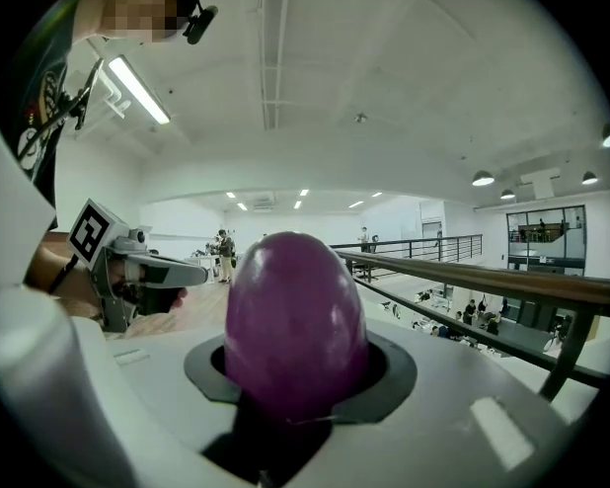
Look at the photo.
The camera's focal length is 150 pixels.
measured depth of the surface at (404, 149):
2757 millimeters
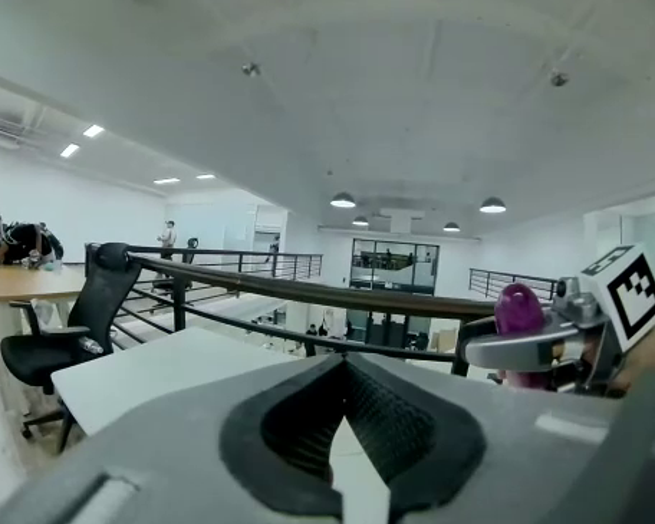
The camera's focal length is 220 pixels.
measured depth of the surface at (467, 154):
3511 millimeters
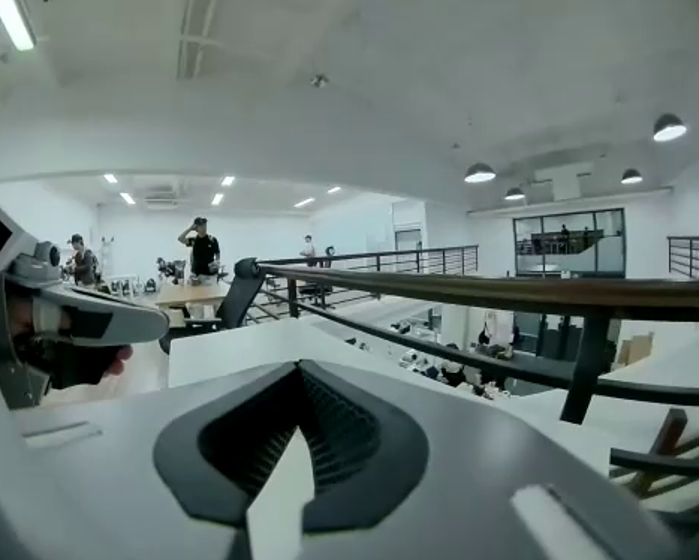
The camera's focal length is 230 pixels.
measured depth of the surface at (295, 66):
2044 millimeters
